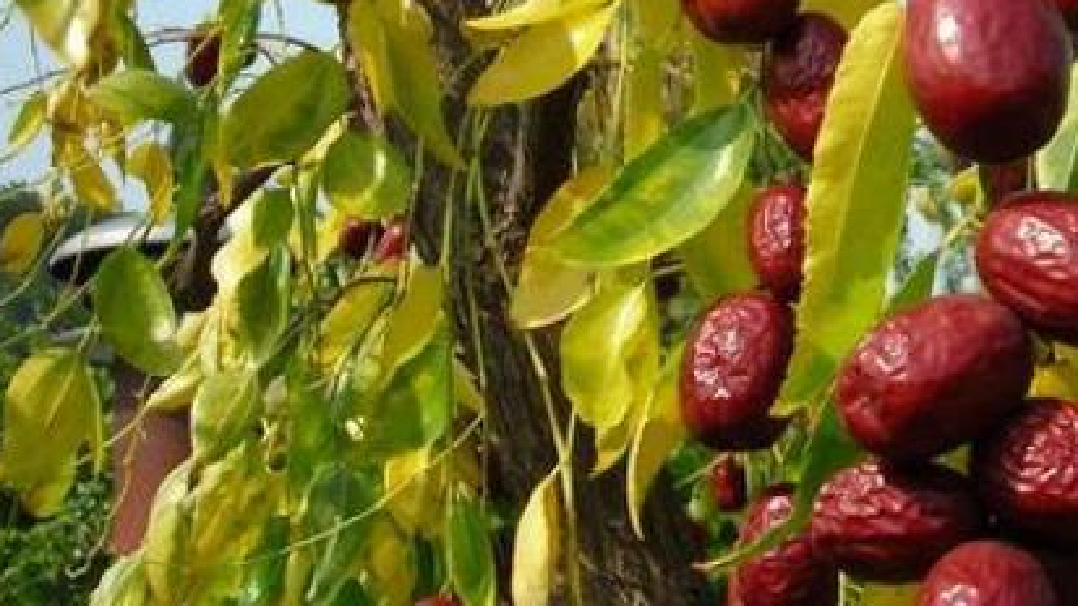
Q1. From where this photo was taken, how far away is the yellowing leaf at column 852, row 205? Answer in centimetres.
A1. Somewhere near 58.1 cm.

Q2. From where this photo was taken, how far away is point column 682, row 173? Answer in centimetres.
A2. Somewhere near 64.9 cm.

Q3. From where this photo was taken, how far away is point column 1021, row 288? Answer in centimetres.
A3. Somewhere near 56.1 cm.

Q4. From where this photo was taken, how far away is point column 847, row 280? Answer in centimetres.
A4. Somewhere near 58.9 cm.

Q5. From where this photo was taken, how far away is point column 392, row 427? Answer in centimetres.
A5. Somewhere near 89.1 cm.

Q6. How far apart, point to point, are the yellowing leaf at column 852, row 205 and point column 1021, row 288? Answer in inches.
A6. Just about 1.4 in.

